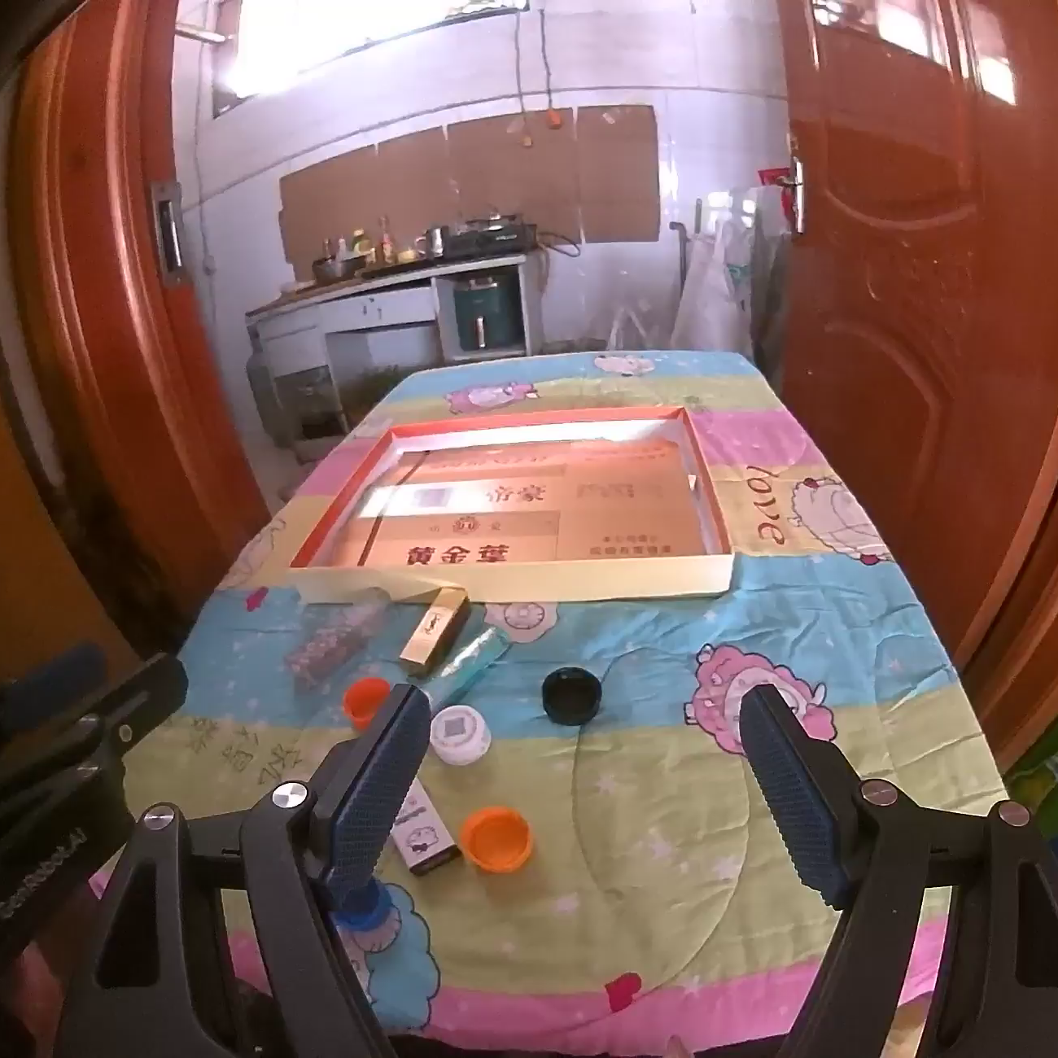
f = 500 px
Operator: Could you estimate how far the white cap is from the camera?
Robot: 230 mm
Operator: depth of the black lid
Robot: 247 mm
Operator: Determine whether the black lid is narrower than 60 mm. Answer yes or no.
Robot: yes
Operator: So how far is the white cap at [460, 732] from the black lid at [573, 692]?
Robot: 60 mm
